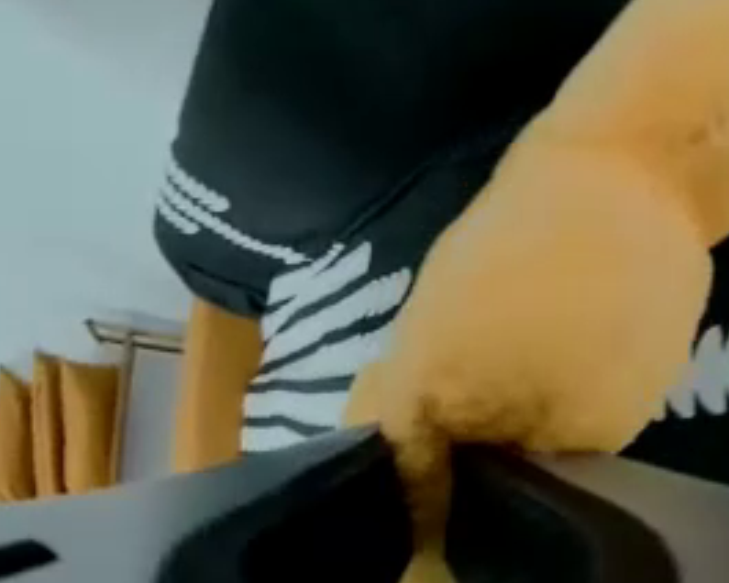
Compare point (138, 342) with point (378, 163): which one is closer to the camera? point (378, 163)
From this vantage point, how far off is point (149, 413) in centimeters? 132.1
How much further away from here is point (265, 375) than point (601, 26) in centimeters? 59.6
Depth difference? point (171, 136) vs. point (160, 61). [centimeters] 13.5
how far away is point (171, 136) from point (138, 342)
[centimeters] 74.6
